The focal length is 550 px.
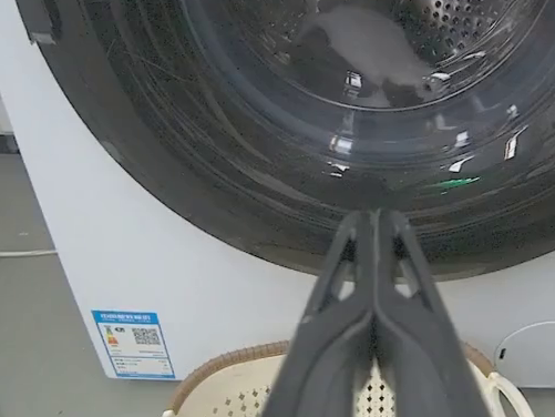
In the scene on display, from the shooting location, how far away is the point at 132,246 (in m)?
0.544

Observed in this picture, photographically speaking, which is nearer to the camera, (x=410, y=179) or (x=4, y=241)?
(x=410, y=179)

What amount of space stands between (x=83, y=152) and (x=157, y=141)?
8.9cm

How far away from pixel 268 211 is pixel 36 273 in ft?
1.872

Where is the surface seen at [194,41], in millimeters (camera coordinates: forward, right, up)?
(422, -62, 126)

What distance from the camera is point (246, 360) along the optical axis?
52.2cm

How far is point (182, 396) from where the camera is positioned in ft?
1.617

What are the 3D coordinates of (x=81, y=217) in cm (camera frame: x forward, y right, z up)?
(53.1, -17.5, -0.9)

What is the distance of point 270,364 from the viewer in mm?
533

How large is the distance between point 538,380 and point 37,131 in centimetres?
56.8

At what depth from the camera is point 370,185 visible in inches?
17.31

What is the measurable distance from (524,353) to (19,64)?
1.788 feet

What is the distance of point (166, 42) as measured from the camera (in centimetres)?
41.1

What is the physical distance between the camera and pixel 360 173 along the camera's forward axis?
17.70 inches

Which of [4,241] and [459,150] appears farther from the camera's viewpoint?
[4,241]

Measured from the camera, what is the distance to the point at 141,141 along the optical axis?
435mm

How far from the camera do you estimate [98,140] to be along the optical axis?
1.454ft

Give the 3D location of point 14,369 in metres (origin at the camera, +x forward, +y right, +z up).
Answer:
(0.742, -0.322, -0.201)

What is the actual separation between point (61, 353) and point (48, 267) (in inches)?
7.30

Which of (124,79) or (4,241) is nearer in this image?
(124,79)

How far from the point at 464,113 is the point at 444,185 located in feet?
0.241
